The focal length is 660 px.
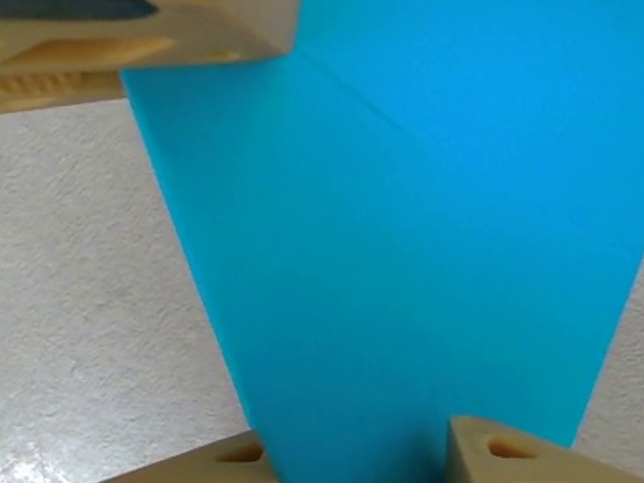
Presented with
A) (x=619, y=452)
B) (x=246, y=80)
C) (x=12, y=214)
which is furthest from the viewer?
(x=12, y=214)

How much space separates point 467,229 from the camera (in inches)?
3.63

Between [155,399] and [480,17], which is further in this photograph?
[155,399]

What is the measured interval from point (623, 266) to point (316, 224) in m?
0.051

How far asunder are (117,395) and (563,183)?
0.265ft

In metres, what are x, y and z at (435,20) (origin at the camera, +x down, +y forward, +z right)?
(-0.031, 0.090, 0.016)

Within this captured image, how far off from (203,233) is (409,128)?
3.1cm

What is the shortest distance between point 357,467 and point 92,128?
0.075 metres

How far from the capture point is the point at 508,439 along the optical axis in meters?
0.083

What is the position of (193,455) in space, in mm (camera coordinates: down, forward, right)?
(26, 82, -15)

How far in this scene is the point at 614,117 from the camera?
0.098 metres

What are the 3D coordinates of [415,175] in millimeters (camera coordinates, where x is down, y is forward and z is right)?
(-9, 89, 13)

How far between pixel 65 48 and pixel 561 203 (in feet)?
0.239

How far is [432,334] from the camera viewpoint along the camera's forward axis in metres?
0.092

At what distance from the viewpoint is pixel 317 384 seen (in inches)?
3.41

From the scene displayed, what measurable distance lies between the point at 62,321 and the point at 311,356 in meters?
0.053

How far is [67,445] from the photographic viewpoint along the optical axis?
11.4 cm

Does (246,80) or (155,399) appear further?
(155,399)

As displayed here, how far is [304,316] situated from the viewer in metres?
0.085

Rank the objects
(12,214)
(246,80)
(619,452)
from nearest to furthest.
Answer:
(246,80), (619,452), (12,214)

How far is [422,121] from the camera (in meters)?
0.089

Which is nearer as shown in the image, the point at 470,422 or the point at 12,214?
the point at 470,422

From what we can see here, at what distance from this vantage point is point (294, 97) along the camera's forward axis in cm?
8.0
